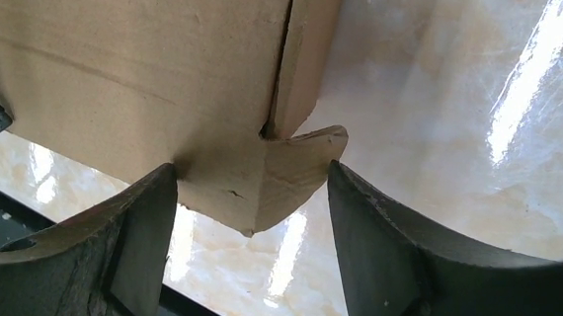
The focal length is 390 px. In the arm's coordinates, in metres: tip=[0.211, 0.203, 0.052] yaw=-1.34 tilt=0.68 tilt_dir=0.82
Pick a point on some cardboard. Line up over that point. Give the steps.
Cardboard: at (147, 18)
Spot straight below the gripper: (253, 170)
Offset right in the picture ≈ -0.030 m
Offset up in the picture ≈ 0.056 m
Picture right, in the arm's axes = (cos(yaw), sin(yaw)) = (cos(-1.34), sin(-1.34)) = (0.229, -0.973)
Picture up, in the arm's axes = (-sin(yaw), cos(yaw)) = (0.973, 0.229)
Move = offset right × picture right + offset up × picture up = -0.030 × (0.229, -0.973) + 0.056 × (0.973, 0.229) = (0.048, 0.042) m
Goal = tip + move = (0.211, 0.203) + (0.048, 0.042) = (0.259, 0.245) m
Distance to move = √(0.048² + 0.042²) = 0.064 m
Lined up before moving (within 0.02 m)? 0.064 ≥ 0.02, so no
